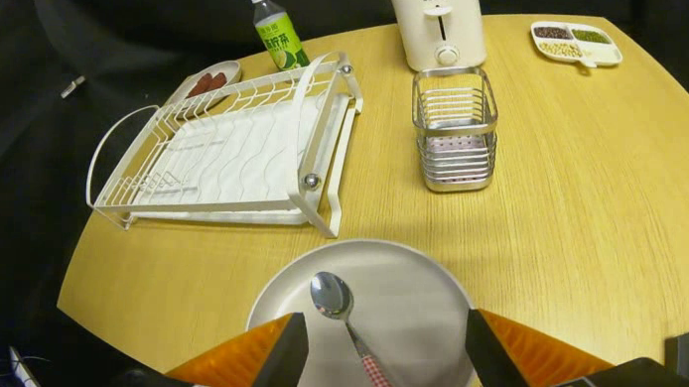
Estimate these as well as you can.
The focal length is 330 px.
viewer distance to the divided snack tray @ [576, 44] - 0.368 m
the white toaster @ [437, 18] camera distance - 0.349 m
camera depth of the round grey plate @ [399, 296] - 0.249 m
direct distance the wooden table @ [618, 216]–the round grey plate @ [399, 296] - 0.221 m
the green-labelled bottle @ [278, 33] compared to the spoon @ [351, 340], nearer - the spoon
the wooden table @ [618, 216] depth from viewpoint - 0.223 m
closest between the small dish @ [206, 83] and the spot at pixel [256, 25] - the spot at pixel [256, 25]
